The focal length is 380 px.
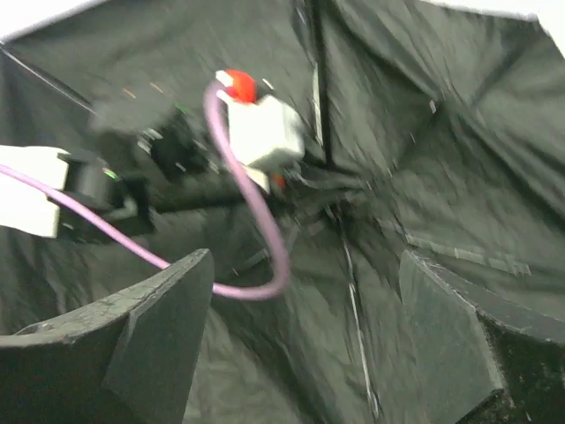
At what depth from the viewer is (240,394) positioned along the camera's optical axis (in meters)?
0.470

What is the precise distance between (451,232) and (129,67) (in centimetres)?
60.7

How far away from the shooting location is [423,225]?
0.496 meters

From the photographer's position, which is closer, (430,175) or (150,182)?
(150,182)

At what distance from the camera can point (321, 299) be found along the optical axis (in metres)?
0.495

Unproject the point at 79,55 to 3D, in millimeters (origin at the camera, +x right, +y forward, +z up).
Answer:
(-331, 651, 257)

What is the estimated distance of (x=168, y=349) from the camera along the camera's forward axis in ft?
0.343

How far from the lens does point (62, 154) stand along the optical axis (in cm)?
34.1

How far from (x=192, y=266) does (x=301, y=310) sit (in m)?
0.392

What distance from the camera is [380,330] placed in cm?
44.7

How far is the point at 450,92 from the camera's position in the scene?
0.533 m

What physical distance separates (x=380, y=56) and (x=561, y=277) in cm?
37.4

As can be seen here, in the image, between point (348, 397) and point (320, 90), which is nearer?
point (348, 397)

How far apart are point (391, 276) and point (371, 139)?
0.669 ft

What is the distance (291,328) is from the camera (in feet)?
1.607

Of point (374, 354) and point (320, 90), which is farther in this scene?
point (320, 90)

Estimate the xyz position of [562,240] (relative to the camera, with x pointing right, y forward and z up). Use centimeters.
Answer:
(32.9, 42.1, -3.4)

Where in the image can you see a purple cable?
[267, 223]
